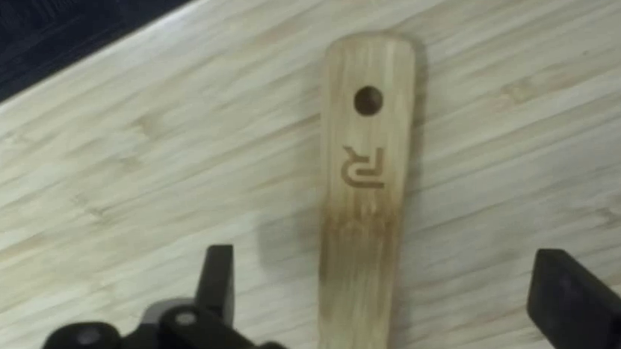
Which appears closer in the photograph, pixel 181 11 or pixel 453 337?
pixel 181 11

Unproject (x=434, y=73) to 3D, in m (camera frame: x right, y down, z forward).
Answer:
(0.035, -0.029, 0.159)

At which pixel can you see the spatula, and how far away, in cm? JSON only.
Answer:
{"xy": [362, 226], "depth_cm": 15.8}

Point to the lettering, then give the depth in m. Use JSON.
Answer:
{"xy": [364, 168], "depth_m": 0.154}

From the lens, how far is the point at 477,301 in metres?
0.189

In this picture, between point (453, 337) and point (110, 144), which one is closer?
point (110, 144)

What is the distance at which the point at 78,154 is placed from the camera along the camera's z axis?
0.172 m

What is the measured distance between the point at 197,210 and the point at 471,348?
10.9 cm

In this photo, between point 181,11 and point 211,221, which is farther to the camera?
point 211,221

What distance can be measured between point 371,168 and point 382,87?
0.073ft

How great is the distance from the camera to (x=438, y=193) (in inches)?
6.85

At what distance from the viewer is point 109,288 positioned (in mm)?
194

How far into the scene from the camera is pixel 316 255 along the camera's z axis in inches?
7.33

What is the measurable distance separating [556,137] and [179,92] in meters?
0.112

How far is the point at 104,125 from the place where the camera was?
0.550ft

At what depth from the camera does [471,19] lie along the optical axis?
0.153 meters

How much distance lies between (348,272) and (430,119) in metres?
0.051

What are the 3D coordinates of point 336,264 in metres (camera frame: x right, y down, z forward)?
(0.008, 0.027, 0.162)

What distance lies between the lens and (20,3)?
0.934m
